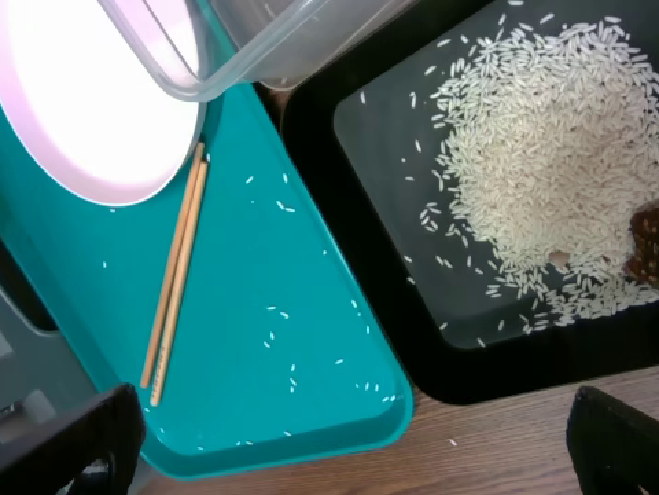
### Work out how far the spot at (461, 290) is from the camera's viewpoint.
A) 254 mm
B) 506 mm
A

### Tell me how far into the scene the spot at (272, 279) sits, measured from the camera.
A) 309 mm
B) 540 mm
A

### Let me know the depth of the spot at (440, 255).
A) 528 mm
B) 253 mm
B

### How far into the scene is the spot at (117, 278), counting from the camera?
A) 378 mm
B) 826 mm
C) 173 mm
A

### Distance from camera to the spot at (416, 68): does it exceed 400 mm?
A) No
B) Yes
A

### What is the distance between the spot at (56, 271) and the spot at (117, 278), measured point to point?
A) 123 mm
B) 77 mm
B

